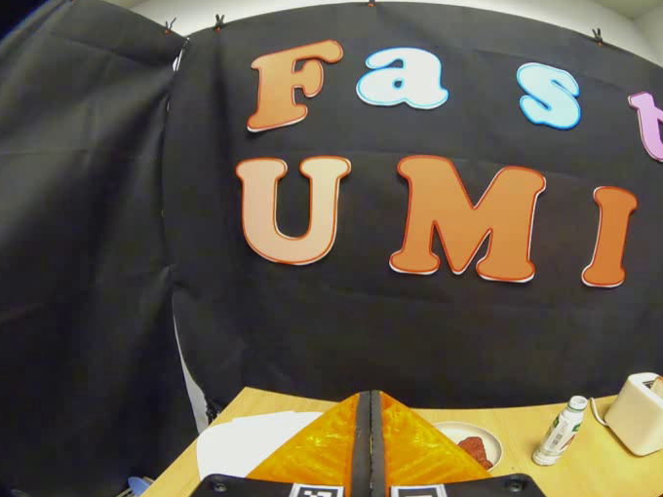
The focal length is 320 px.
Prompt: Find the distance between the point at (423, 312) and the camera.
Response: 74.2 centimetres

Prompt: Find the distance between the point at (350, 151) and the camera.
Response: 75.0 centimetres

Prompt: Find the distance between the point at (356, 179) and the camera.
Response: 75.2 centimetres

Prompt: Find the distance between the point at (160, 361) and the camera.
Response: 85.6 centimetres

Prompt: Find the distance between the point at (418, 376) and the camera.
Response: 76.3 centimetres

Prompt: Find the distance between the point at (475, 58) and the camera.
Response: 62.9 centimetres

